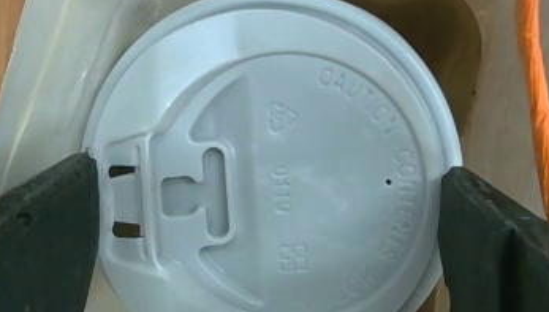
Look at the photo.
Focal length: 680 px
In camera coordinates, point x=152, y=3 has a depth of 17.7 cm.
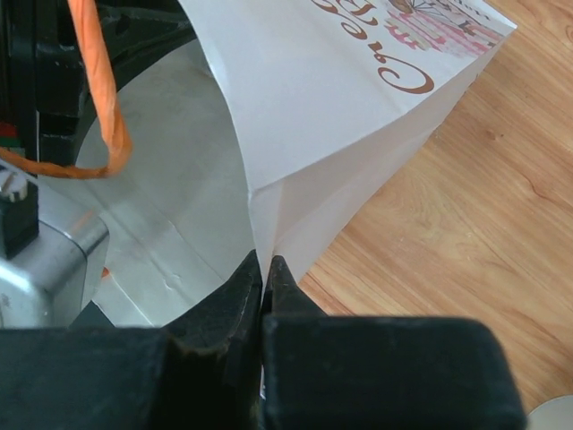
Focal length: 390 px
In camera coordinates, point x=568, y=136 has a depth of 30.8 cm.
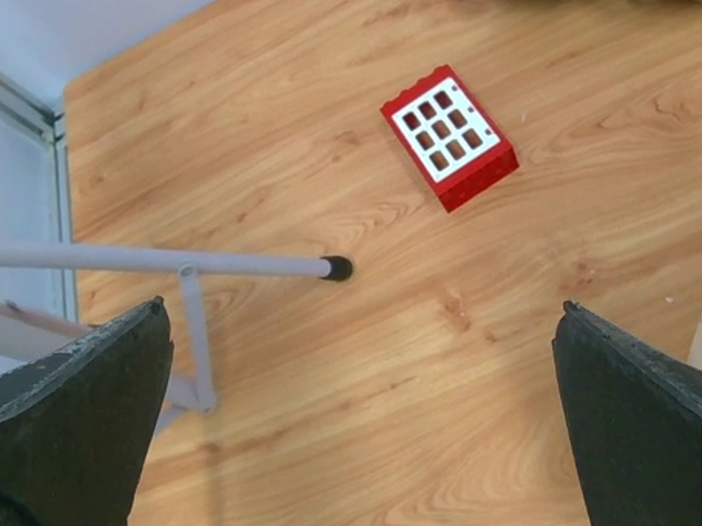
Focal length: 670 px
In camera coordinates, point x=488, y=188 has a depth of 49.6 cm.
